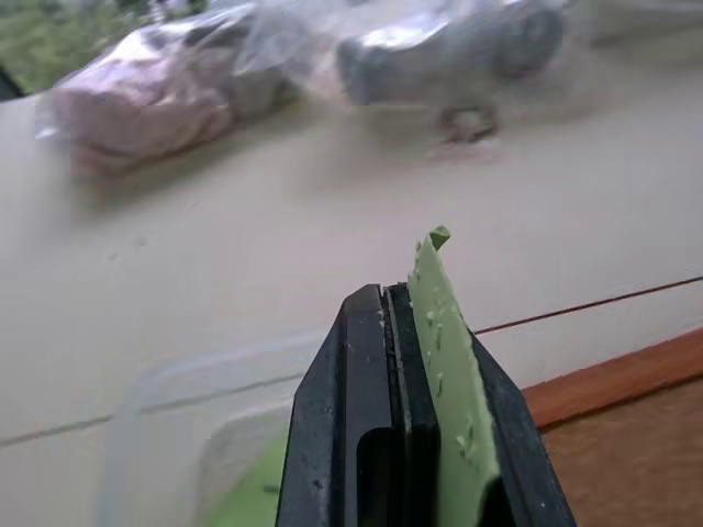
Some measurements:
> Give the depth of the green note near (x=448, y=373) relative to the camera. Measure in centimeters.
I'd estimate 6.3 centimeters.
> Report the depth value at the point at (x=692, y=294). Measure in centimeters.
Looks like 21.1 centimeters.
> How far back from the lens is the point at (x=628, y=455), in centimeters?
Around 17.8 centimeters.
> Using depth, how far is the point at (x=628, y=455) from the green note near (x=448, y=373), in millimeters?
Straight line: 166 millimeters.
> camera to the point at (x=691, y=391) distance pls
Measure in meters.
About 0.186 meters.
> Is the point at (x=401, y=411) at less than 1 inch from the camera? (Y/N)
N
